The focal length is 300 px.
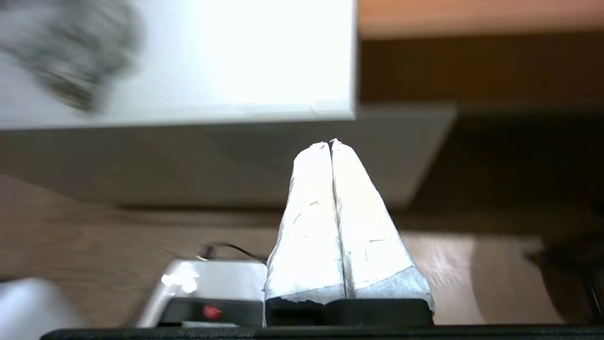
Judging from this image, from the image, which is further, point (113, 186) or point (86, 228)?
point (86, 228)

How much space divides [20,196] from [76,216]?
1.024 feet

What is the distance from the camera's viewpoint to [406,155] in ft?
2.070

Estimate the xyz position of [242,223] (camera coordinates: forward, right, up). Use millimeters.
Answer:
(1102, -220, -184)

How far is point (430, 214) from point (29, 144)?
1.112 meters

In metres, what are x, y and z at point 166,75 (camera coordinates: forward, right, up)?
(0.586, -0.266, 0.189)

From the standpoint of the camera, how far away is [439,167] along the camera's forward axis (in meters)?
1.077

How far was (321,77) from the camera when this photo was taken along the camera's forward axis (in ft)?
1.723

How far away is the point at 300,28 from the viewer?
58.2 centimetres

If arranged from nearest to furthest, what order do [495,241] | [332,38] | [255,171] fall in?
[332,38]
[255,171]
[495,241]

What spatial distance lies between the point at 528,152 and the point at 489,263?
1.395 ft

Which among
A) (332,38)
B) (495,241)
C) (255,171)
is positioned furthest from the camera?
(495,241)

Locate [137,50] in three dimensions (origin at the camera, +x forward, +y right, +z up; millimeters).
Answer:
(632, -348, 256)

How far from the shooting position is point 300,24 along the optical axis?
0.586m

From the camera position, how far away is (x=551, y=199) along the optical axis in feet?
3.238

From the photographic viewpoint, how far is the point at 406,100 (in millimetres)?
463

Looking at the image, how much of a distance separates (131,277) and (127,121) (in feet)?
2.495

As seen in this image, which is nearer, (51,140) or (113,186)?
(51,140)

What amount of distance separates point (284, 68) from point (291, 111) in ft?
0.307

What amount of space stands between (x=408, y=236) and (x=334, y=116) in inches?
25.99

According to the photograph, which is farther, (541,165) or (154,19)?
(541,165)

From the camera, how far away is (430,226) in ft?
3.311

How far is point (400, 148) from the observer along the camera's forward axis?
604mm
